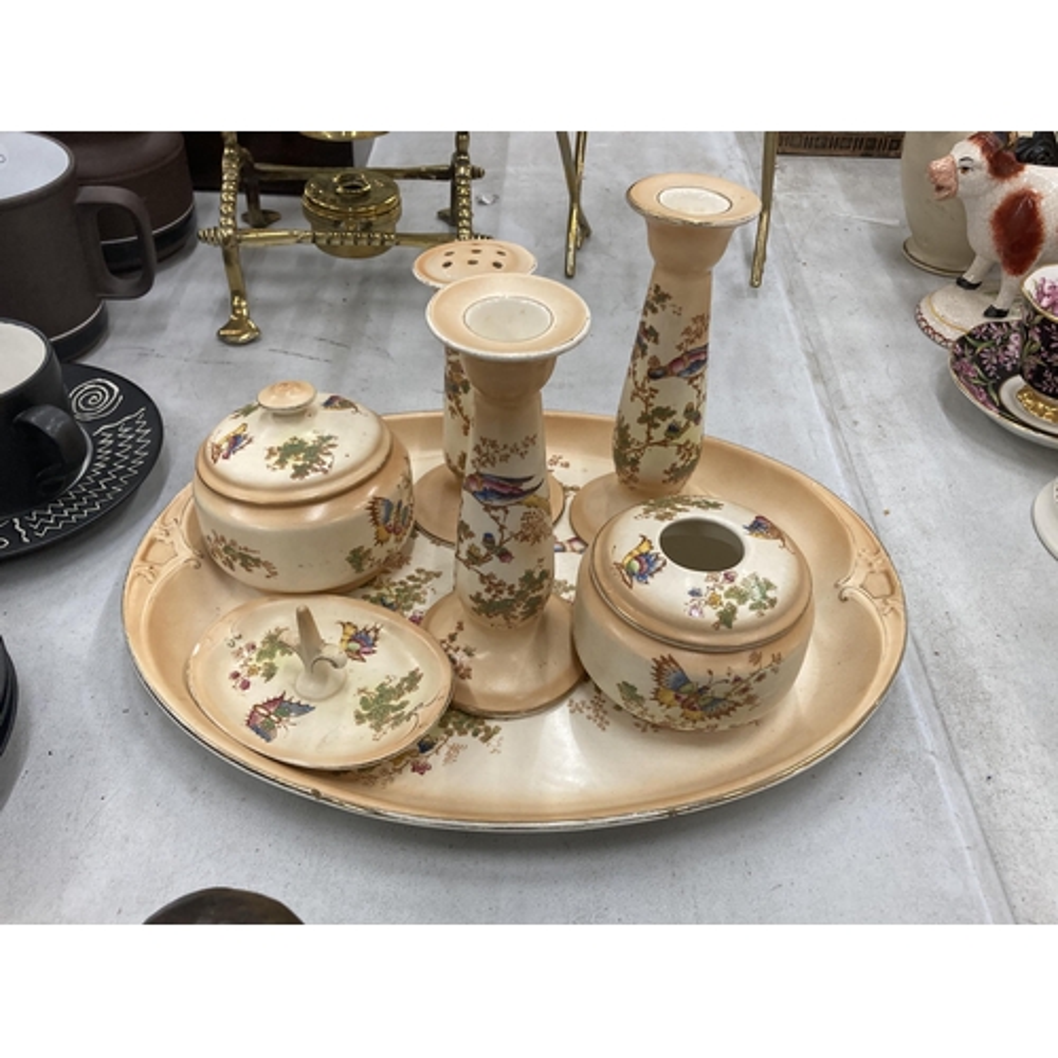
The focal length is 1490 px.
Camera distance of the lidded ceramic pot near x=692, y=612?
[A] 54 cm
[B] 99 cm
A
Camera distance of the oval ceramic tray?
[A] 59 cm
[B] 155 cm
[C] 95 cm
A
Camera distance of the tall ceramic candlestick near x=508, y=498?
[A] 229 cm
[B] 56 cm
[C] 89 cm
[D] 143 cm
B
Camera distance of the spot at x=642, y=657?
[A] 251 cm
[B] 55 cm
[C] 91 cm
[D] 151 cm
B
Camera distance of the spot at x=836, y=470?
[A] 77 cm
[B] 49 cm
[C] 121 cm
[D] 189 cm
A
